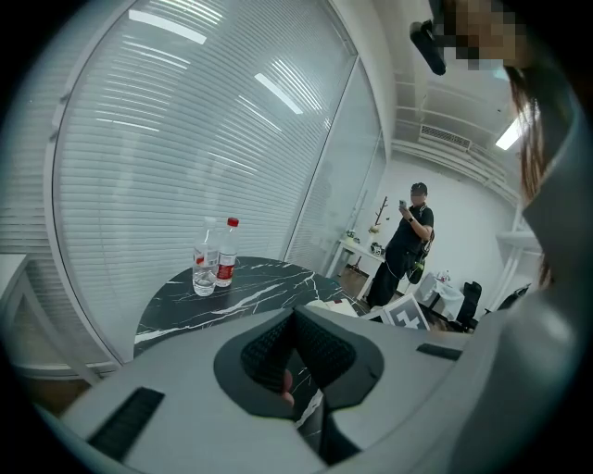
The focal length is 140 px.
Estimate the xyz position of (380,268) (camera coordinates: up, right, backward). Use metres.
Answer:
(-0.400, 1.055, -1.576)

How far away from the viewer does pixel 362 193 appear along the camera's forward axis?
1.714 m

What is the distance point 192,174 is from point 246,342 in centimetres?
51.8

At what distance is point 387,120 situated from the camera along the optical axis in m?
1.435

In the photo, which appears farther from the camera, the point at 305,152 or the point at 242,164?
the point at 305,152

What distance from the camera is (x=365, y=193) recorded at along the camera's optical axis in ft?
6.076

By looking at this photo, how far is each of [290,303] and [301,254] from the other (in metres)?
0.683

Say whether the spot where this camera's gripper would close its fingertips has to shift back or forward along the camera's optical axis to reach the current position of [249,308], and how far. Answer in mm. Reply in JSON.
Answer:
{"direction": "forward", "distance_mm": 262}

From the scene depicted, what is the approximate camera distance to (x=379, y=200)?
245.7 centimetres

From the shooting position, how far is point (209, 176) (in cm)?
42.2

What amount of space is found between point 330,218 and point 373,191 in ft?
5.133

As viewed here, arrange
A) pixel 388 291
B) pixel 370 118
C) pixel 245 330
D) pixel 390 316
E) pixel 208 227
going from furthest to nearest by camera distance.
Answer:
pixel 388 291, pixel 370 118, pixel 208 227, pixel 390 316, pixel 245 330

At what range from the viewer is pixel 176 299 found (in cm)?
28.6

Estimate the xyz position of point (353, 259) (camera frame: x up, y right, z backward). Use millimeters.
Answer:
(-483, 1226, -2843)

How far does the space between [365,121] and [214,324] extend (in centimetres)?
174.5

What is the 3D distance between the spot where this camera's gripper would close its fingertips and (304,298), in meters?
0.440

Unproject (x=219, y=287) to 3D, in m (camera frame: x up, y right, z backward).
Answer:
(-0.162, -0.247, -0.402)

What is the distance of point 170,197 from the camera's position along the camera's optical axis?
352mm

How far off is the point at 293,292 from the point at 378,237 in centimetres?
259.0

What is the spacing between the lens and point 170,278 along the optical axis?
0.435m

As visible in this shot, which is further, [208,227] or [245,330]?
[208,227]

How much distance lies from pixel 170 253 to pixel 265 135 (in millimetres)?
592

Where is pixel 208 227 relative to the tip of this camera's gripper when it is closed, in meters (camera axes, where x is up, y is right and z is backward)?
(0.077, -0.218, -0.195)

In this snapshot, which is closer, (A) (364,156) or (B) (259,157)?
(B) (259,157)

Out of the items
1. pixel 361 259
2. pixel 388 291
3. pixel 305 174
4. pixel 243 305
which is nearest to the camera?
pixel 243 305

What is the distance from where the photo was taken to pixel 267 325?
79 mm

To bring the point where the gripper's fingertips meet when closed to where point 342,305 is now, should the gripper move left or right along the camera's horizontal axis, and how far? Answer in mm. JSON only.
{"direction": "right", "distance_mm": 145}
